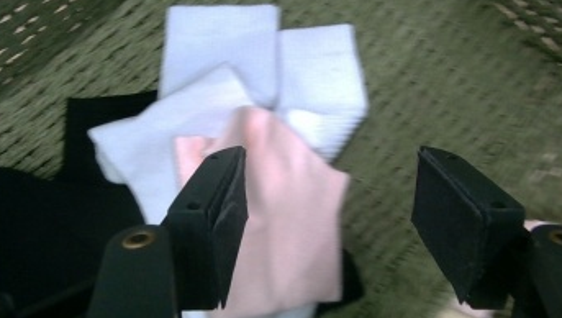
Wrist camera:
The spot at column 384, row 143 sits 22.3 cm from the camera.
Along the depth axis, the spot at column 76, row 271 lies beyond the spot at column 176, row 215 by 11.8 cm.
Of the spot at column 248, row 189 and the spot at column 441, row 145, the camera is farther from the spot at column 441, row 145.
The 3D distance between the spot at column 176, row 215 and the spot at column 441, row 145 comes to 19.8 cm.
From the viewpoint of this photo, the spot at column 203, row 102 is 19.1 cm away.
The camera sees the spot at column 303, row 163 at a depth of 18.1 cm.
